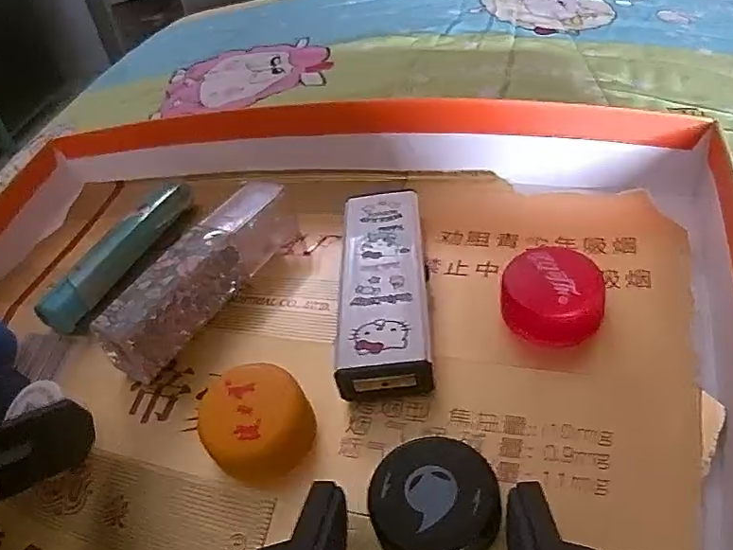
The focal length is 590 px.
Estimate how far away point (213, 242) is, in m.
0.173
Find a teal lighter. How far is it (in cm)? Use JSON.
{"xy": [81, 291], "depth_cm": 18.1}
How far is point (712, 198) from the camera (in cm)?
16.4
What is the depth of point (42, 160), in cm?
23.3
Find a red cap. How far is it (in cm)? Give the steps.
Pixel: (549, 286)
Edges: (500, 296), (604, 296)
Size in the image = 604 - 500 = 104 px
Actual size ≈ 2.8 cm
Depth = focal length * actual size / size in the image = 590 * 2.8 / 104 = 15.9 cm
